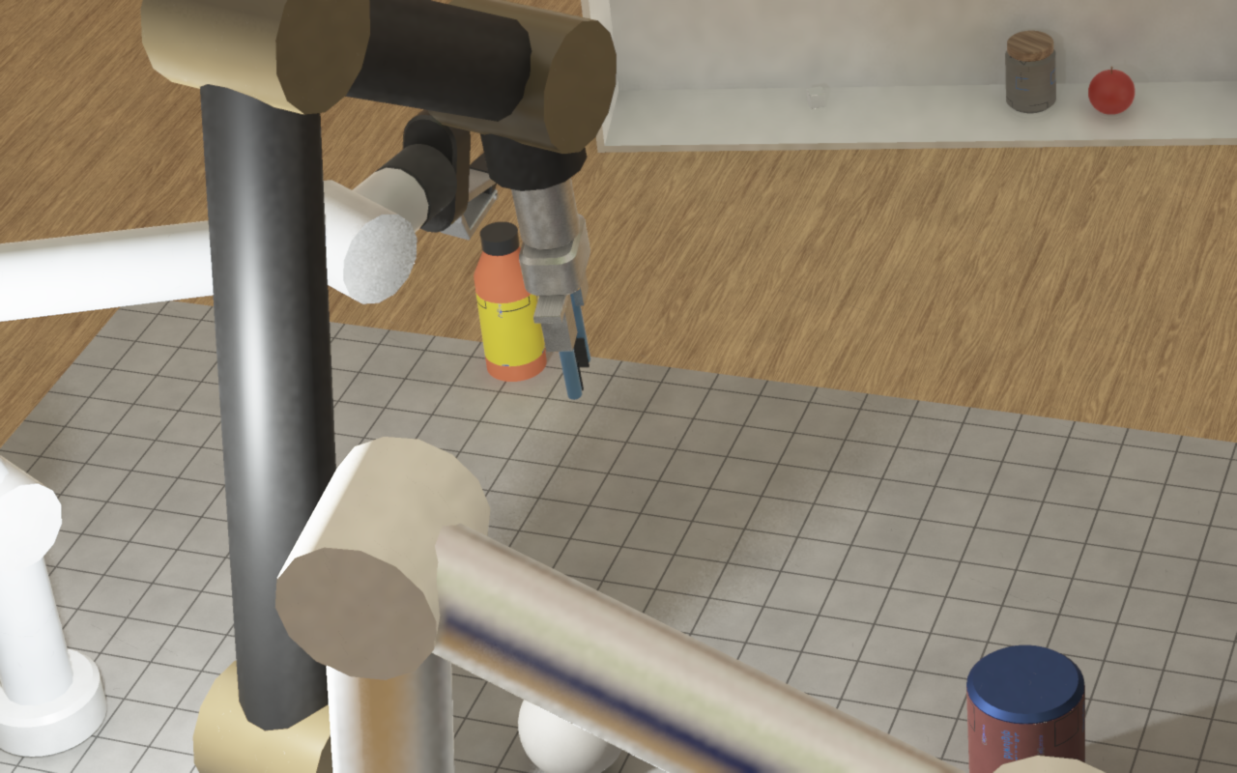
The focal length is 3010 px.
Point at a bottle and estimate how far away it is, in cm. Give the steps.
Position in the image: (506, 307)
Edges: (496, 223), (519, 379)
Size in the image = sqrt((519 - 496)^2 + (379 - 223)^2) = 158 px
Physical size: about 13.2 cm
Distance = focal length * physical size / size in the image = 3010 * 13.2 / 158 = 251.5 cm
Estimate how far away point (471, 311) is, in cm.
381.8
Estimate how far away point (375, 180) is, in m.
2.042
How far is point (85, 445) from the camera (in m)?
2.389
